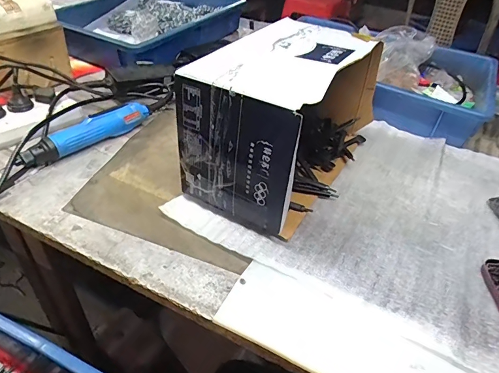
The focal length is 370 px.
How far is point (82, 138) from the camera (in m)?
0.547
